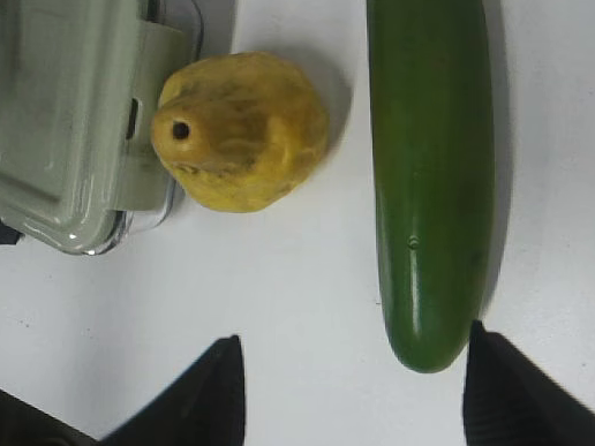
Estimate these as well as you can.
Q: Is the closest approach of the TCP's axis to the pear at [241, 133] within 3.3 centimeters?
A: No.
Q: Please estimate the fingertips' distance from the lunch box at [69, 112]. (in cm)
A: 20.5 centimeters.
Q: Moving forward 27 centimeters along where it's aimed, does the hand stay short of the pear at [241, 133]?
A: No.
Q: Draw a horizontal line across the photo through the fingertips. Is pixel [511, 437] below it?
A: Yes.
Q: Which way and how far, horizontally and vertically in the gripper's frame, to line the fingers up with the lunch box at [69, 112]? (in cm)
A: Left by 12.4 centimeters, up by 2.4 centimeters.
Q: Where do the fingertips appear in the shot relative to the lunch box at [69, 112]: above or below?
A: Below.
